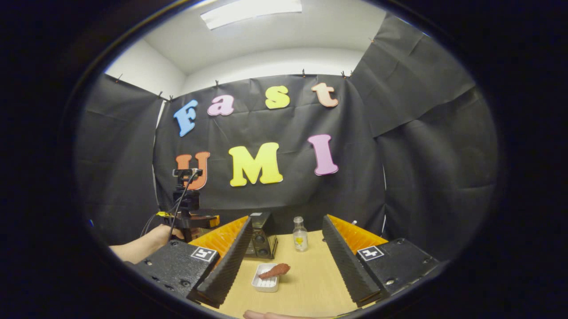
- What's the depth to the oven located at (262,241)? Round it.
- about 0.44 m
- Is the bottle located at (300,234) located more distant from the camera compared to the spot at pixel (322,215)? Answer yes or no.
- no
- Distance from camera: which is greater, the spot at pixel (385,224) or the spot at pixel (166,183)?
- the spot at pixel (166,183)
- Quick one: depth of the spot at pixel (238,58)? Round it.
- about 1.53 m
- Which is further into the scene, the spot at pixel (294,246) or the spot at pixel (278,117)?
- the spot at pixel (278,117)
